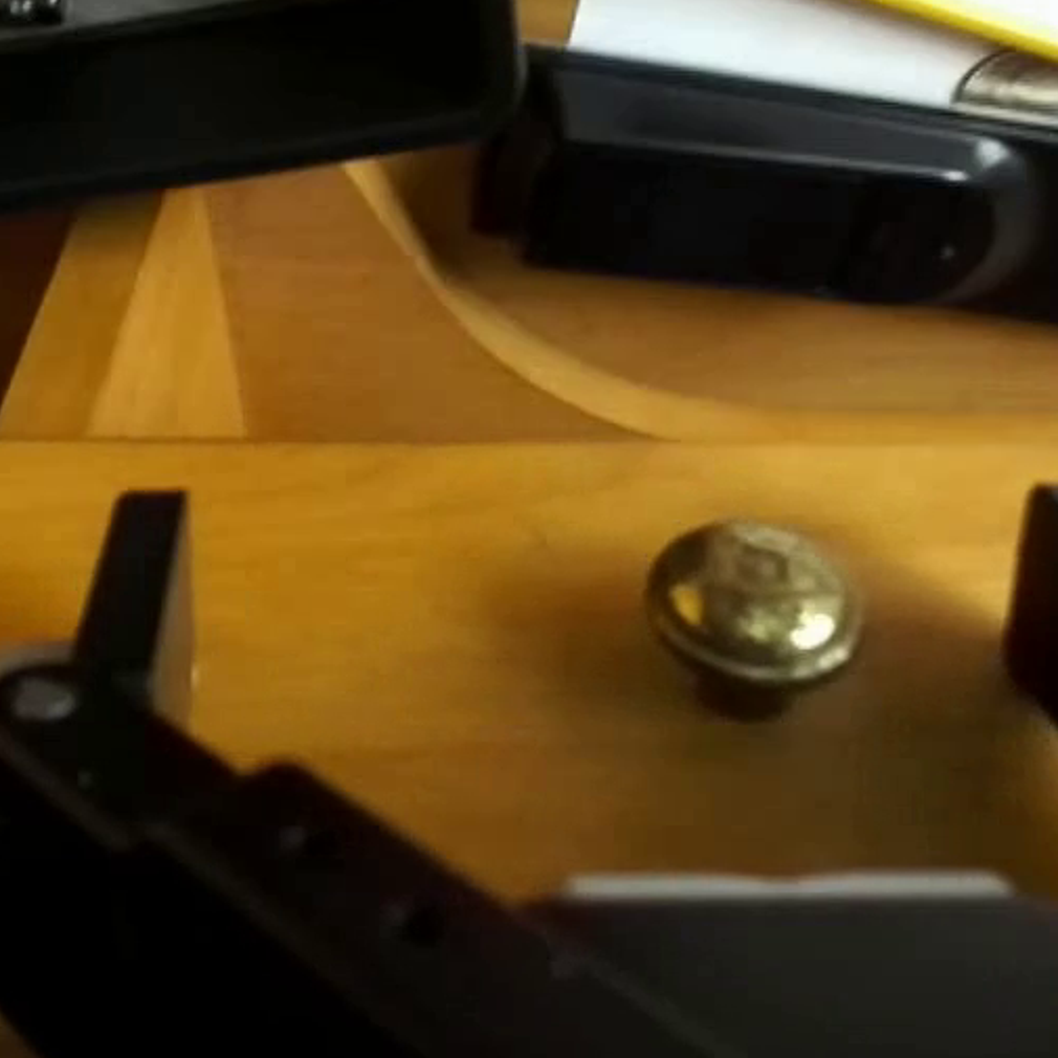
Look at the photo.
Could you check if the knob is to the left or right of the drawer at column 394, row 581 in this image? Right.
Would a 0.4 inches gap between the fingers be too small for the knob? Yes.
